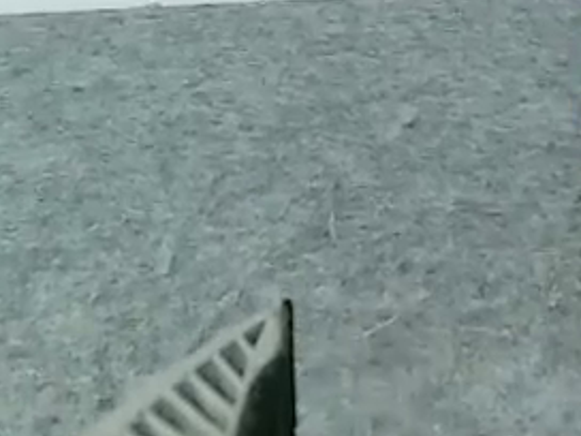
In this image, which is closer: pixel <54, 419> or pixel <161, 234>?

In this photo, of pixel <54, 419> and pixel <161, 234>, the one closer to the camera is pixel <54, 419>.

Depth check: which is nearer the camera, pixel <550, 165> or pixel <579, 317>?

Comparing how far pixel <550, 165> and pixel <579, 317> are from the camera, the nearer is pixel <579, 317>.

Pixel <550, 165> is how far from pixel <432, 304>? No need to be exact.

As the crow flies, pixel <432, 304> to pixel <550, 165> is 104 mm.

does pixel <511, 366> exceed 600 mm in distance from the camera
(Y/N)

N

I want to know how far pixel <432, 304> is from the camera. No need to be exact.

The picture puts pixel <432, 304> at a depth of 369 mm.

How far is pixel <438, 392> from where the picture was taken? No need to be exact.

Looking through the camera, pixel <438, 392> is about 339 mm away.

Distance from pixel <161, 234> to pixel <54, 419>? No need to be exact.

A string stretched from pixel <54, 419> to pixel <161, 234> would measure 92 mm.

